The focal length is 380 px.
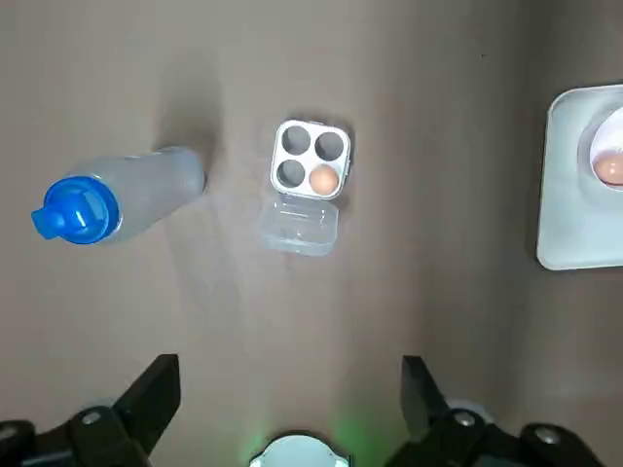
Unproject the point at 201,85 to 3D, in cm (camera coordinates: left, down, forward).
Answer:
(16.0, -22.0, 53.6)

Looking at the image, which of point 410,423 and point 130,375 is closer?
point 410,423

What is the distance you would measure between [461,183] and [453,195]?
0.021 metres

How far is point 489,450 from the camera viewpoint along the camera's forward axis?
89 millimetres

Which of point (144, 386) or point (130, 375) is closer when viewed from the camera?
point (144, 386)

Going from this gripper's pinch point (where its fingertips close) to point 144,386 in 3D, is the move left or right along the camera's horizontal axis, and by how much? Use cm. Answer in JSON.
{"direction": "left", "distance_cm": 4.3}

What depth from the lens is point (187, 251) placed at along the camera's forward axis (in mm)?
611

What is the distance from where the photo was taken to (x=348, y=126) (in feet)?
1.793

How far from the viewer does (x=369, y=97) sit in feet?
1.753

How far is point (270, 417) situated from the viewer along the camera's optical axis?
702mm

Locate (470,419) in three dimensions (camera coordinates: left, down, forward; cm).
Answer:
(-4.0, 4.6, 9.4)

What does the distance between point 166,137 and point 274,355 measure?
399 millimetres

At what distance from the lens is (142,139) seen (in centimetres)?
56.1

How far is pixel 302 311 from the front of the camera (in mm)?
636

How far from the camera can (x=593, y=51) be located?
0.508m

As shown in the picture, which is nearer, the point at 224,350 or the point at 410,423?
the point at 410,423

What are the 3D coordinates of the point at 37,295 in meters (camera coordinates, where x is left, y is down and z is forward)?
(0.473, 0.097, 0.642)

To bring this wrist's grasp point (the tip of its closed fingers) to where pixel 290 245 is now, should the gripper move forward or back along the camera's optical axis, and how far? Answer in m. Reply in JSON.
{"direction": "forward", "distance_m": 0.311}

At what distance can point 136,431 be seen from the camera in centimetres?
10.9

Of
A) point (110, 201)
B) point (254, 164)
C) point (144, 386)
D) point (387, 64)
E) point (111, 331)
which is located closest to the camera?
point (144, 386)

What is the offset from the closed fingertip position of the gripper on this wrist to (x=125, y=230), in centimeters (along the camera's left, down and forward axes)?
(18.0, -5.9, 22.0)

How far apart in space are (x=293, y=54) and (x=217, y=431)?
671mm

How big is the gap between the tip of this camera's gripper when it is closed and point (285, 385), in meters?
0.567

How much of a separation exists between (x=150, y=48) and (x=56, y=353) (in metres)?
0.550

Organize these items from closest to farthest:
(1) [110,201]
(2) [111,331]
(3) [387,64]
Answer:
(1) [110,201] < (3) [387,64] < (2) [111,331]

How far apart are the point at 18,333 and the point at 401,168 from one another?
2.347ft

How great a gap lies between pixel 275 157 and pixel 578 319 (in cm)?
56.3
